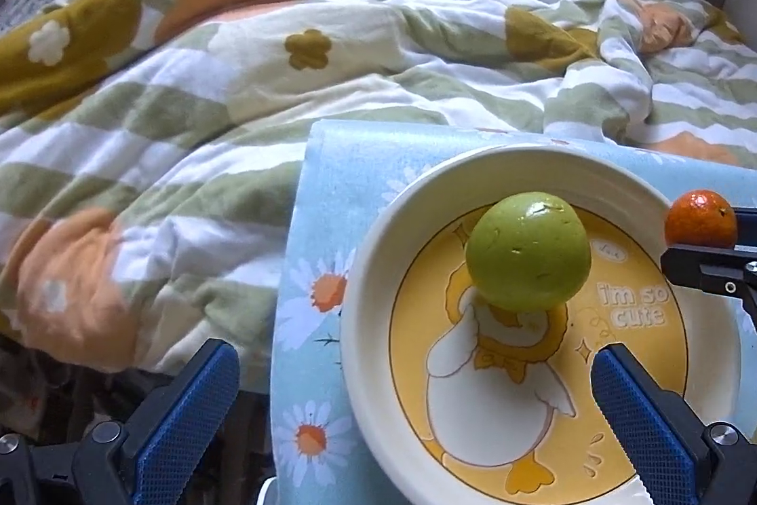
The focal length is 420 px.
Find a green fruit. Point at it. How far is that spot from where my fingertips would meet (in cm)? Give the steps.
Where the fingertips would meet: pixel (417, 332), depth ≈ 13.1 cm
Green fruit: pixel (528, 251), depth ≈ 16.6 cm
Ahead = object depth - fingertip depth = 16.6 - 13.1 = 3.5 cm
Right of the fingertips ≈ 4.5 cm
Down from the fingertips ≈ -2.3 cm
Total distance = sqrt(ahead^2 + right^2 + down^2) = sqrt(3.5^2 + 4.5^2 + (-2.3)^2) = 6.1 cm
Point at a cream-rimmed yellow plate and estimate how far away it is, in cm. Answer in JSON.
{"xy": [475, 410], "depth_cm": 17.2}
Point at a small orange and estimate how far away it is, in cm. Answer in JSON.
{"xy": [701, 217], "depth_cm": 15.2}
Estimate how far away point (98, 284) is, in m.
0.372
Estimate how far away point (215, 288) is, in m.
0.368
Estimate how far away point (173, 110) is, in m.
0.463
